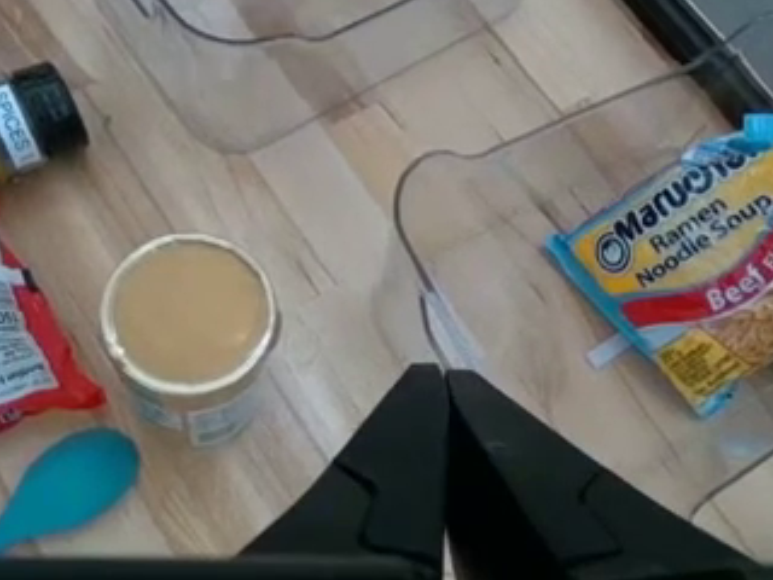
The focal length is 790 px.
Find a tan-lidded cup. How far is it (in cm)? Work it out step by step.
Position in the image: (204, 407)
Endpoints: (100, 310), (265, 359)
Size in the image = sqrt((265 - 100)^2 + (359 - 310)^2) = 172 px
Physical size ≈ 5.7 cm
Distance from the camera = focal length * physical size / size in the image = 790 * 5.7 / 172 = 26.2 cm
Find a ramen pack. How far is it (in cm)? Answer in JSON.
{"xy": [766, 240], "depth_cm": 34.6}
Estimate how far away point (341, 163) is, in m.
0.428
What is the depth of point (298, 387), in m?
0.376
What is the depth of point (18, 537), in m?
0.318
